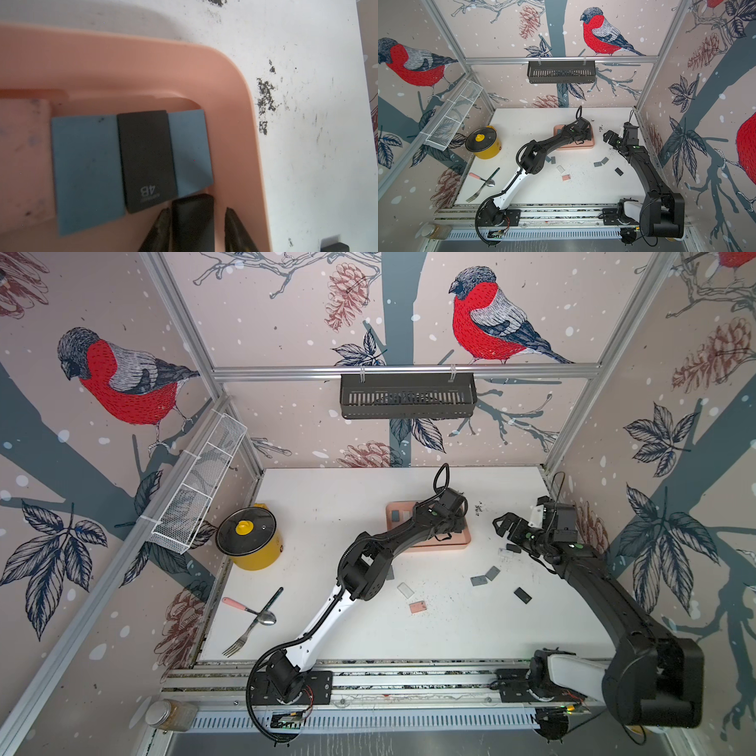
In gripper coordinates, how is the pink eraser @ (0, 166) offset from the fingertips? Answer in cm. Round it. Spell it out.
Seven centimetres to the left, then five centimetres up, then two centimetres back
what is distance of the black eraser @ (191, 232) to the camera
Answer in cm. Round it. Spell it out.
Ten centimetres
